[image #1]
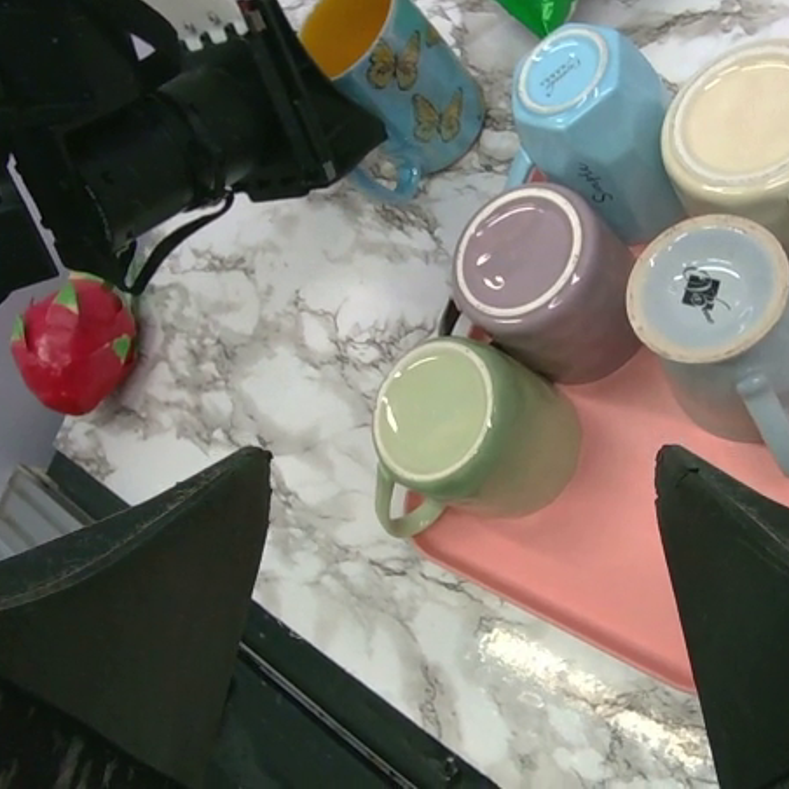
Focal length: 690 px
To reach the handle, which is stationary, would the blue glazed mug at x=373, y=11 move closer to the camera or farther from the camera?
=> Closer.
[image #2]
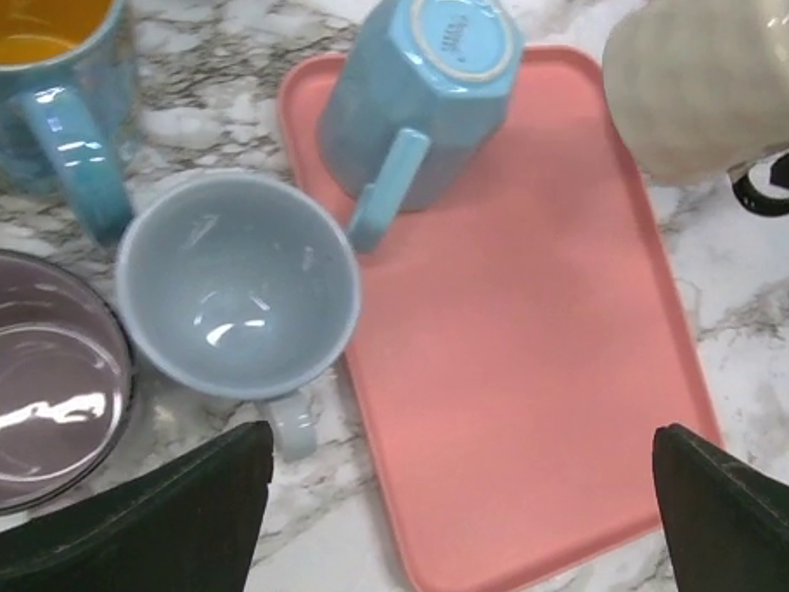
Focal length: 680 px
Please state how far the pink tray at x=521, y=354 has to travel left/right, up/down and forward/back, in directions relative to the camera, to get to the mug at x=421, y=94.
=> 4.7 centimetres left, then 10.9 centimetres up, then 11.3 centimetres back.
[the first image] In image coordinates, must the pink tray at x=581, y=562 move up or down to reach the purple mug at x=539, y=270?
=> Up.
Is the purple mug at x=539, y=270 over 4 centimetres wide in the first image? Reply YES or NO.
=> YES.
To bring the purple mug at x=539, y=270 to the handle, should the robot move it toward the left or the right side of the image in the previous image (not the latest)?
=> Right.
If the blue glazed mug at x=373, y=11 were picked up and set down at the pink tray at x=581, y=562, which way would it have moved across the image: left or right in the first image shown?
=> Right.
